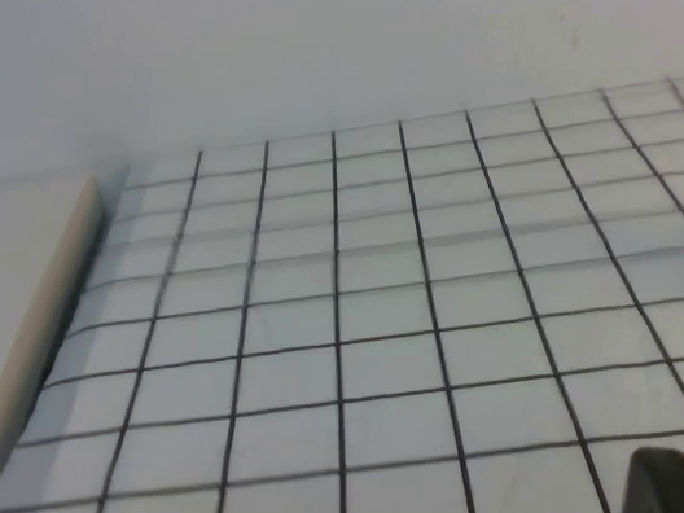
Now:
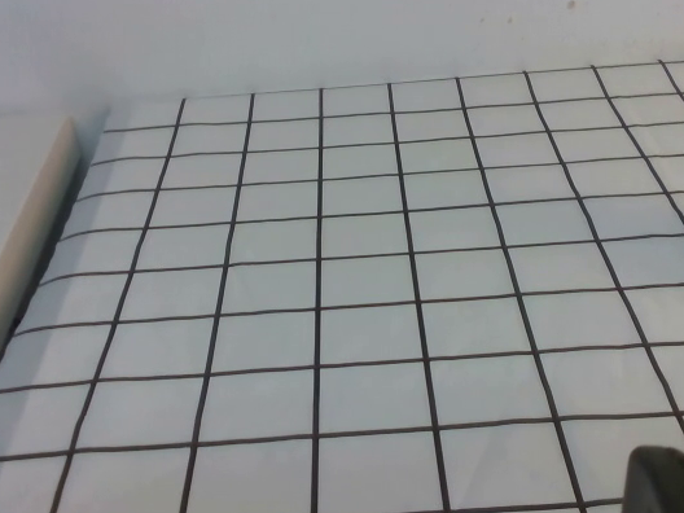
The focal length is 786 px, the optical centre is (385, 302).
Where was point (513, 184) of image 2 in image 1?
[527, 210]
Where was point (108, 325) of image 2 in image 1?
[134, 373]
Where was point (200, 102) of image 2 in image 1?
[216, 153]
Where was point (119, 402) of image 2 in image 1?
[149, 447]
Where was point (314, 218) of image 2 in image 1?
[330, 254]
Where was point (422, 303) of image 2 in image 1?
[441, 332]
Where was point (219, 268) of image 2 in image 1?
[239, 310]
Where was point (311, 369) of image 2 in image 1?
[335, 405]
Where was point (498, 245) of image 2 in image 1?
[513, 269]
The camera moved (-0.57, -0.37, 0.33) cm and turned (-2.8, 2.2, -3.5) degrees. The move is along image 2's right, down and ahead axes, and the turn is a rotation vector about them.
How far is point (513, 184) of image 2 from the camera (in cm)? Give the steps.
Match in image 1: (527, 210)
Lens distortion: small
Corrected for the turn = (527, 210) rotated by (2.8, -2.2, 3.5) degrees = (503, 179)
Shift in x = 503 − 513 = -10 px
Pixels from centre = 503 − 385 = 118 px
Depth = (focal length × move right − pixels from centre × move ahead) ÷ shift = (786 × (-0.57) − 118 × 0.33) ÷ (-10) = (-448.02 − 38.94) ÷ (-10) = -486.96 ÷ (-10) = 48.7 cm
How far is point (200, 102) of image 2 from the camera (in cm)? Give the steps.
Match in image 1: (216, 153)
Lens distortion: small
Corrected for the turn = (216, 153) rotated by (2.8, -2.2, 3.5) degrees = (193, 100)
Shift in x = 193 − 200 = -7 px, too small to triangulate
Depth by eye ≈ 58.0 cm
